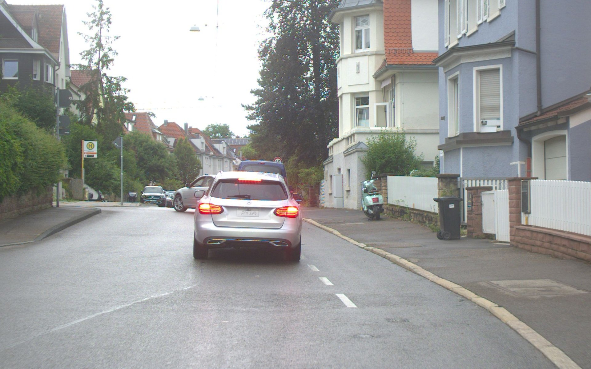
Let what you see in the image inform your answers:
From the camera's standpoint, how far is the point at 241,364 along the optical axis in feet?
27.1

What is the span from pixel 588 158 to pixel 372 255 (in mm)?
6468

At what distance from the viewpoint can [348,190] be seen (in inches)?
1720

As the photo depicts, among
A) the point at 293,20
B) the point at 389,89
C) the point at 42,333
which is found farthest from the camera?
the point at 293,20

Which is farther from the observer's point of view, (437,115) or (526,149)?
(437,115)

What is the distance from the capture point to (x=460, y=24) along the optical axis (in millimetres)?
33206

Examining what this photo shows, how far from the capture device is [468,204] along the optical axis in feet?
73.2

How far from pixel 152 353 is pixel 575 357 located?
11.2 feet

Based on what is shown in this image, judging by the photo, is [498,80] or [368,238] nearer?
[368,238]

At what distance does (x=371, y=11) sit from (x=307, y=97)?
9.84 metres

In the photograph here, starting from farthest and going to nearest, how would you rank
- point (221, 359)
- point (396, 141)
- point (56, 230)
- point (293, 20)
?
point (293, 20)
point (396, 141)
point (56, 230)
point (221, 359)

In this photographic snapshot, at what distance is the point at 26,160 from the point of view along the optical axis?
2434cm

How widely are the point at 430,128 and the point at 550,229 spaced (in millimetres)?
23024

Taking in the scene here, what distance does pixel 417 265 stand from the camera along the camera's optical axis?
16.5 m

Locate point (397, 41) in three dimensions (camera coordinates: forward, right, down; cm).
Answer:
(4076, 403, -537)

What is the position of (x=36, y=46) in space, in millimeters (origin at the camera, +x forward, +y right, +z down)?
(78300, -19110, -9880)

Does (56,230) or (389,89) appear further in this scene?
(389,89)

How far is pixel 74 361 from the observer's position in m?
8.30

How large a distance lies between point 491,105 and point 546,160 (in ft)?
8.10

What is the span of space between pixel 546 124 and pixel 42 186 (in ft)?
45.9

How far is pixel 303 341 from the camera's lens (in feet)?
31.2

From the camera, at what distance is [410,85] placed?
4076 cm

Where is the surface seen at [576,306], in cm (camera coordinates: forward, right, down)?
(1139, 306, 135)
